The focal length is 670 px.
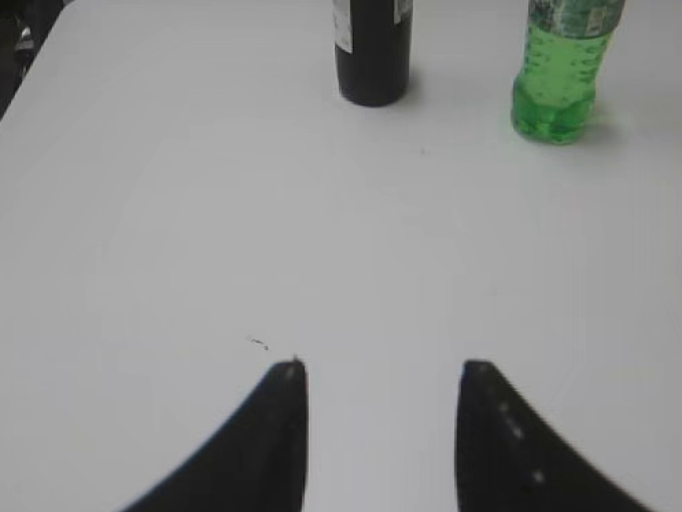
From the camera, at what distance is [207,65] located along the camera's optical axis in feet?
1.822

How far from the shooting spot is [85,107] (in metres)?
0.519

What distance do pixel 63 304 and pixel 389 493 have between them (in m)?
0.215

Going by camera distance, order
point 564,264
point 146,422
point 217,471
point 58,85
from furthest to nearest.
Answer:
point 58,85 → point 564,264 → point 146,422 → point 217,471

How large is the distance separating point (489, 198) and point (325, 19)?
0.255 m

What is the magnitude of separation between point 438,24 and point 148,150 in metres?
0.284

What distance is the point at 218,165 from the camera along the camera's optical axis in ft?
1.565

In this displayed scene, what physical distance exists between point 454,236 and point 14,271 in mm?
270

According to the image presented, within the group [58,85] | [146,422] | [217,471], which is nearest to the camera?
[217,471]

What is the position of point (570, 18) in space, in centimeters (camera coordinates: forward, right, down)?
(41.0, 14.2, -14.7)

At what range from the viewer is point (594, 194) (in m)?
0.455

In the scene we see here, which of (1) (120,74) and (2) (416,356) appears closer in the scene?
(2) (416,356)

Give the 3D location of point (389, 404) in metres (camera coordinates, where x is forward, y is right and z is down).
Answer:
(0.355, 0.025, 0.077)

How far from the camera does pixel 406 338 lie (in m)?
0.381

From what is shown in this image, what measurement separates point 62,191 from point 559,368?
33.5 cm

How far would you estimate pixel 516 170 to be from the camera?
471 millimetres

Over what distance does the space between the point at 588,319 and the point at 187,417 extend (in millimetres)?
229

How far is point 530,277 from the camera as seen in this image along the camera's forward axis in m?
0.408

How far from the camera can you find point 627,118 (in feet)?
1.668

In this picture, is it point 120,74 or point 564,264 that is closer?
point 564,264

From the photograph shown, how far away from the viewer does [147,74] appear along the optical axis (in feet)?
1.794

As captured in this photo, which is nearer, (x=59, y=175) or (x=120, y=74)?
(x=59, y=175)

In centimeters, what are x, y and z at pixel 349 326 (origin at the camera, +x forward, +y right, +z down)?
(38.7, 0.5, 4.0)
